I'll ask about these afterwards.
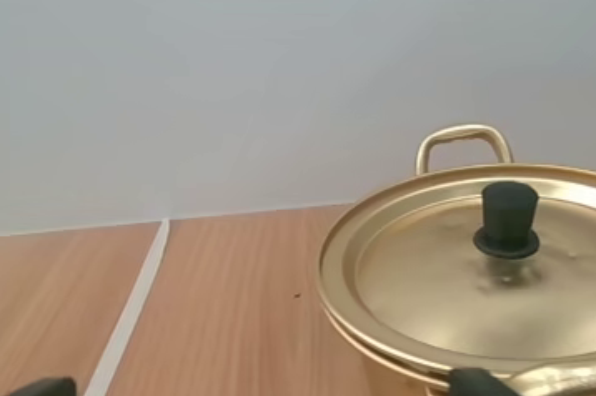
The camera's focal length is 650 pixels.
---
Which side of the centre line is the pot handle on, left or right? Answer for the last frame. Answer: right
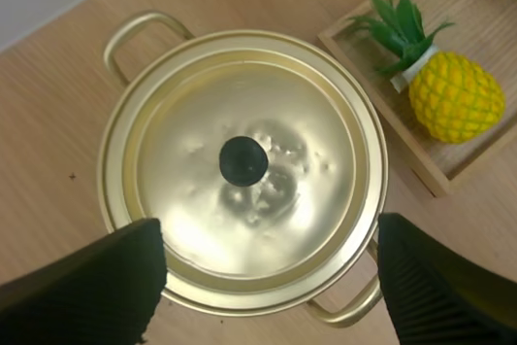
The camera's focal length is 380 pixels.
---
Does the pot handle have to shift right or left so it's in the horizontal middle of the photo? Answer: right
